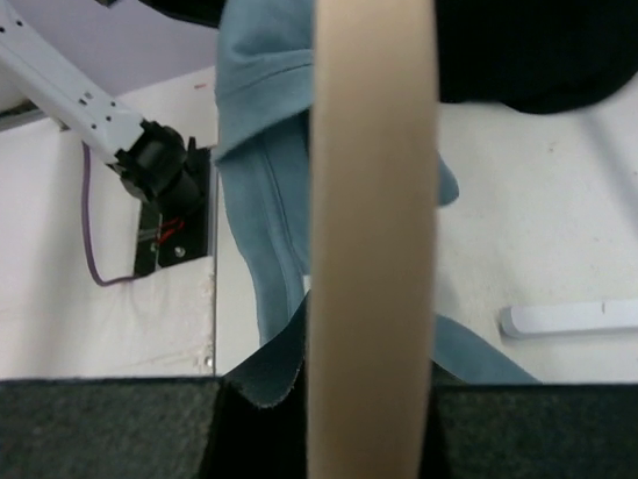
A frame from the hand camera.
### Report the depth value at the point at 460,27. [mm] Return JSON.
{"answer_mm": 551}

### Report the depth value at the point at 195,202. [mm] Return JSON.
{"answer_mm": 660}

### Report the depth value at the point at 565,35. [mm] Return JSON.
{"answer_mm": 537}

